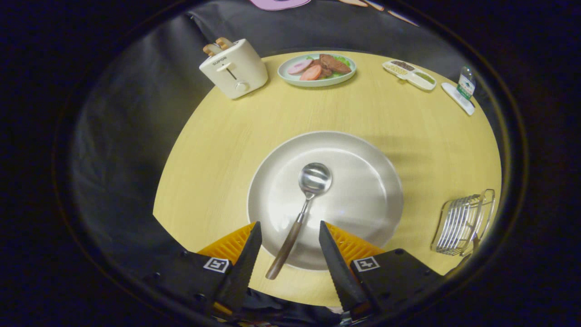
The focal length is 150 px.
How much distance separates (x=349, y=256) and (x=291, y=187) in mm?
140

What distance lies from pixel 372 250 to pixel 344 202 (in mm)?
102

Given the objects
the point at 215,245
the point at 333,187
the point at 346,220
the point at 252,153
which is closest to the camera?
the point at 215,245

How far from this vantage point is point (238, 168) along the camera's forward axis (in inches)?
10.09

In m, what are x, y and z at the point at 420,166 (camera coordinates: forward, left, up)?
(0.170, -0.195, 0.004)

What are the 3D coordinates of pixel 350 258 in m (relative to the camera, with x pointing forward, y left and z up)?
(0.078, -0.038, -0.069)

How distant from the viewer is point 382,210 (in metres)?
0.16

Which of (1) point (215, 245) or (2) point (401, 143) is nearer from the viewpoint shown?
(1) point (215, 245)

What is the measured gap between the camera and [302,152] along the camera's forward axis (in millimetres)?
218

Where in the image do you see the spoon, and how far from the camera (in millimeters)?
(302, 213), 186 millimeters

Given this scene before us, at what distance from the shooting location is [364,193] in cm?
17.8

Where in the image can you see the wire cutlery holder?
(463,224)

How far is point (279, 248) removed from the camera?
172 millimetres

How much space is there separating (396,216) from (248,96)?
42.1cm

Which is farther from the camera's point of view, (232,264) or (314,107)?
(314,107)

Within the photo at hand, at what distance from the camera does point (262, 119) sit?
284mm

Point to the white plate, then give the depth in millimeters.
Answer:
(363, 199), 176 millimeters

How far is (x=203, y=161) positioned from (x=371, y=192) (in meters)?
0.33

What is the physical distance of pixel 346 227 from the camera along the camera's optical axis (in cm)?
17.0

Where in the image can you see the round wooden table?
(217,150)

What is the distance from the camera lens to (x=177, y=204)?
278 mm
